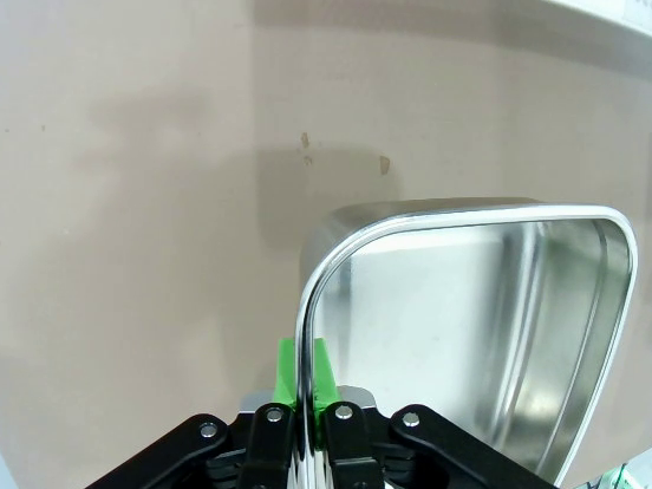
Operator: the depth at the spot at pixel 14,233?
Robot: 0.260 m.
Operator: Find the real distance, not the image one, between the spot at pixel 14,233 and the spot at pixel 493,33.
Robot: 0.392 m.
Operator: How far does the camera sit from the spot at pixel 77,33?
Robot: 0.241 m.
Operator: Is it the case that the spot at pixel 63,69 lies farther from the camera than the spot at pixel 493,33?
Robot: Nope.
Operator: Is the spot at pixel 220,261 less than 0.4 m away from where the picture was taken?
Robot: Yep.
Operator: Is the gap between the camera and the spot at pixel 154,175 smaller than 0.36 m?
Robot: Yep.
